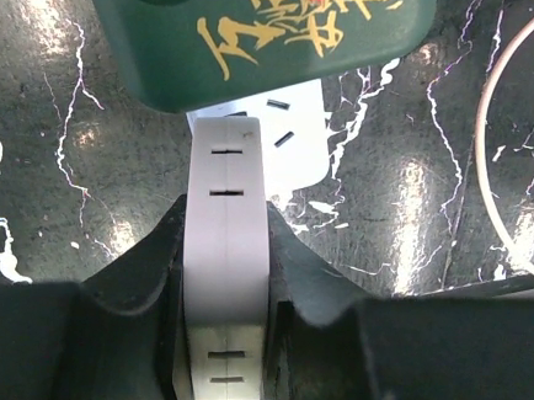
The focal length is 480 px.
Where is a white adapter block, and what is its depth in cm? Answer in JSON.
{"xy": [227, 225], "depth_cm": 9.5}
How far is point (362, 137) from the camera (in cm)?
20.0
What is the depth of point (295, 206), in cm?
21.5
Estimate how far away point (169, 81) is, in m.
0.08
